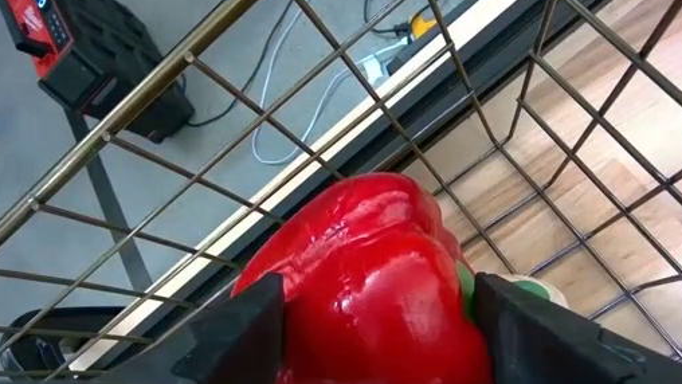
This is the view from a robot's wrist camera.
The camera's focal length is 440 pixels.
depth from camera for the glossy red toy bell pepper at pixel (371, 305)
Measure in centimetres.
9.0 cm
